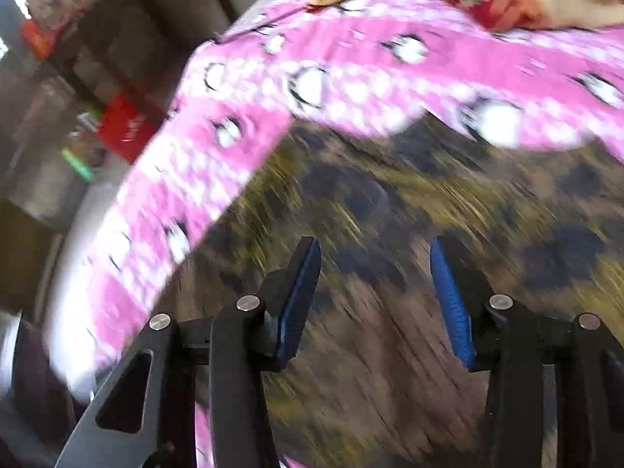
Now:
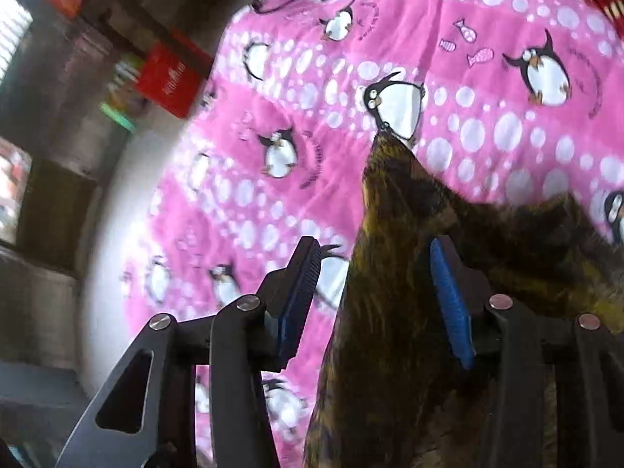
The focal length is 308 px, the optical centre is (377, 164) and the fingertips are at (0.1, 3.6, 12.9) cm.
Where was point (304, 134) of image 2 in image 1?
[246, 117]
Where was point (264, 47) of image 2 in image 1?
[220, 65]
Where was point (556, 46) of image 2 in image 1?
[419, 32]
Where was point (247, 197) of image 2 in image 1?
[201, 165]
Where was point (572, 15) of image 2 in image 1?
[433, 13]
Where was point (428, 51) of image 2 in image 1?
[332, 49]
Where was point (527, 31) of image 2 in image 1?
[398, 26]
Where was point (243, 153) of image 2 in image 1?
[201, 135]
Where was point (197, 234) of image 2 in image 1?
[158, 201]
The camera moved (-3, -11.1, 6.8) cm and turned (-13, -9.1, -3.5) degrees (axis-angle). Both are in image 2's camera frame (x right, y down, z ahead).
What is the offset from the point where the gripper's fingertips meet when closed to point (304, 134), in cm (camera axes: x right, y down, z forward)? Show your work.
In image 1: (246, 117)
Lens distortion: small
Without the rotation = (246, 117) rotated by (13, 9.1, 3.5) degrees = (300, 39)
Shift in y = 39 - 134 = -95 px
Pixels from centre = 39 - 164 = -125 px
Depth = (focal length · move down - pixels from centre · move ahead) / shift = (308 · (-11.1) - (-125) · 6.8) / (-95) = (-3418.8 - (-850)) / (-95) = -2568.8 / (-95) = 27.0 cm
Right of the camera ≈ -6.6 cm
Down from the camera ≈ -2.8 cm
From the fingertips = (right, down, depth) - fingertips = (-6.6, -2.8, 27.0) - (0.1, 3.6, 12.9) = (-6.7, -6.4, 14.1) cm
Between the fingers? no
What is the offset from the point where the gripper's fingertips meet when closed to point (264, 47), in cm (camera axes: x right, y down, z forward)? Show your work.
In image 1: (220, 65)
Lens distortion: too large to triangulate
Depth by eye ≈ 30.1 cm
Right of the camera ≈ -12.3 cm
Down from the camera ≈ -12.8 cm
From the fingertips = (right, down, depth) - fingertips = (-12.3, -12.8, 30.1) - (0.1, 3.6, 12.9) = (-12.4, -16.4, 17.2) cm
Between the fingers? no
